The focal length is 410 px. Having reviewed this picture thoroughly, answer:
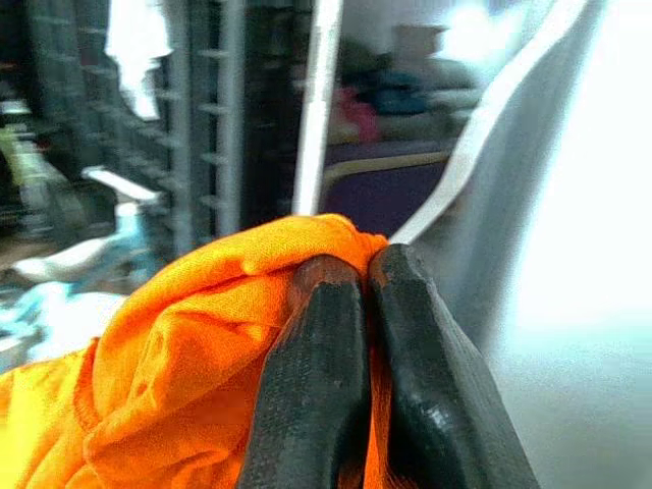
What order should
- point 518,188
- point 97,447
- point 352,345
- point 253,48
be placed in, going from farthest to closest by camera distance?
point 253,48 → point 518,188 → point 97,447 → point 352,345

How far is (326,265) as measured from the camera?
3.34 inches

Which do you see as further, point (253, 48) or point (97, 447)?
point (253, 48)

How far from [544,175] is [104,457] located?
571mm

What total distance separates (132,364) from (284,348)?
0.216 feet

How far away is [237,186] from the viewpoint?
1.013 m

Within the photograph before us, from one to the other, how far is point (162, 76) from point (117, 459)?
1.099m

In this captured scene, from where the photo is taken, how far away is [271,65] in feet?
3.067

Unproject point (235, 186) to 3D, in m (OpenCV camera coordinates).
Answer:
(-0.223, -0.129, 1.011)

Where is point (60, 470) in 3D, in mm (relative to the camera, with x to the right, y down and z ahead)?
(-81, 70, 125)

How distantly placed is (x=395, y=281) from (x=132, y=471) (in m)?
0.080

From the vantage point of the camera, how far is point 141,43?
3.343 ft

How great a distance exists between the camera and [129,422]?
0.092 meters

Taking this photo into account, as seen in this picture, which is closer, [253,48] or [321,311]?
[321,311]

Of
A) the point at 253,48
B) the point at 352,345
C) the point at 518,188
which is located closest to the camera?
the point at 352,345

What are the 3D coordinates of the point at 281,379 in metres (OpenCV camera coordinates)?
(-0.007, 0.021, 0.061)

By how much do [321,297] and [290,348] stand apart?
0.037 feet

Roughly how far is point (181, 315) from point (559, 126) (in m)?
0.550

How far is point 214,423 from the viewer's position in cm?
9.9

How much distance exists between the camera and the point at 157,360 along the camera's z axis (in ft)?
0.292

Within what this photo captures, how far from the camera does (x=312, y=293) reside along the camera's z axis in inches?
2.95

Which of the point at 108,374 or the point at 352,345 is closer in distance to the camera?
the point at 352,345

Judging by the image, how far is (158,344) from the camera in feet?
0.297
